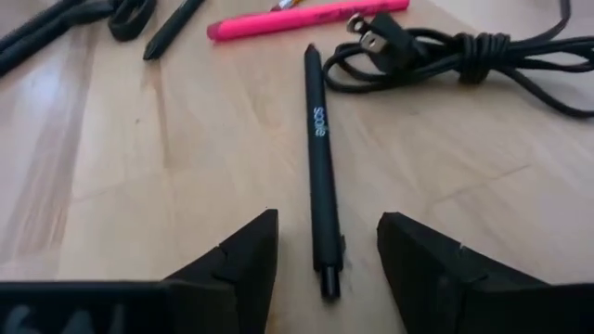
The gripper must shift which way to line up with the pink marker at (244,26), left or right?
Left.
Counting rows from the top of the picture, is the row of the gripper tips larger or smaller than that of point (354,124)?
Larger.
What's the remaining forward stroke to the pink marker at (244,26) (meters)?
~0.121 m.
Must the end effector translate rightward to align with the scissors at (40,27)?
No.
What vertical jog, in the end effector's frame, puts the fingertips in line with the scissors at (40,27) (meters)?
0.078 m up.
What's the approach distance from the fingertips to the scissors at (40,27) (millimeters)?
~166 mm.
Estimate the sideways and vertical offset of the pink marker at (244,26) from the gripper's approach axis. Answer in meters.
0.047 m left, then 0.074 m up.
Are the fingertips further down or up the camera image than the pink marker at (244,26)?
Down.
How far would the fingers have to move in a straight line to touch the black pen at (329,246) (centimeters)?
~1.1 cm.
